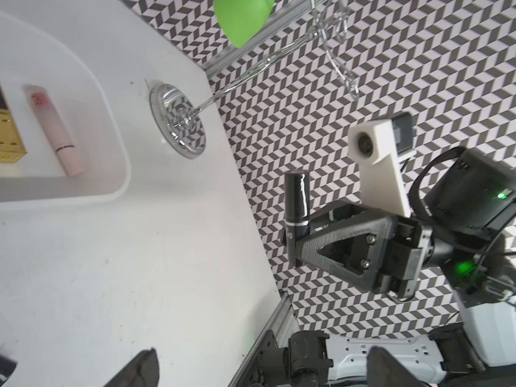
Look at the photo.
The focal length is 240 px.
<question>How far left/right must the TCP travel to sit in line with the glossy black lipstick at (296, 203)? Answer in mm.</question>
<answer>right 36</answer>
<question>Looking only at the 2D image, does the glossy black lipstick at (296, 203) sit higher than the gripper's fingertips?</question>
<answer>yes</answer>
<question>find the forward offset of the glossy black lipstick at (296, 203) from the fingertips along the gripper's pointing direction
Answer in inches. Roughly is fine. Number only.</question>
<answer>4</answer>
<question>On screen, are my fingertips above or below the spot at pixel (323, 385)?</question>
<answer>above</answer>
